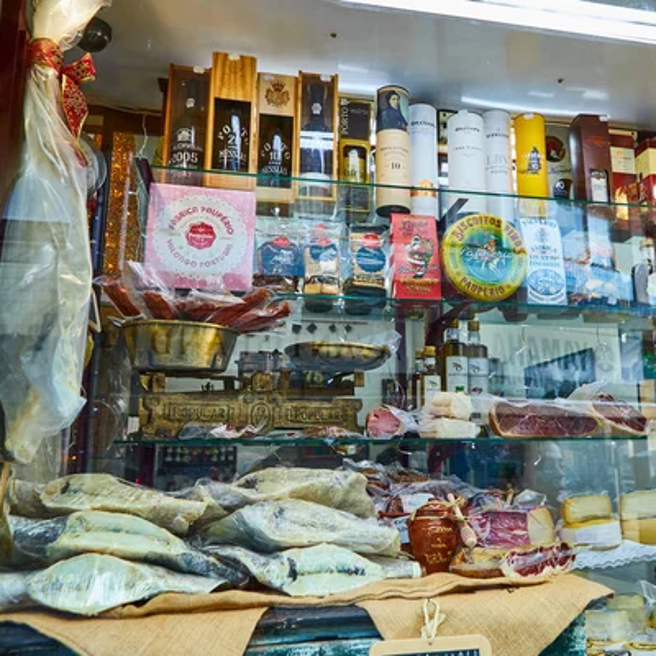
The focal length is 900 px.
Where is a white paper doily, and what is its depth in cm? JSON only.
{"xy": [650, 551], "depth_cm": 219.9}
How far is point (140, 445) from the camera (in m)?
1.87
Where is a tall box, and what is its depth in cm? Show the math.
Pixel: (317, 143)
Edges: (317, 217), (318, 74)
Span in pixels = sqrt((318 - 317)**2 + (217 - 74)**2) = 143 px
Physical span ~ 36.3 cm
Distance = focal length * physical span / span in pixels = 900 * 36.3 / 143 = 228.5 cm
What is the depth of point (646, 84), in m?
2.56
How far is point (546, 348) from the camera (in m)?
2.26
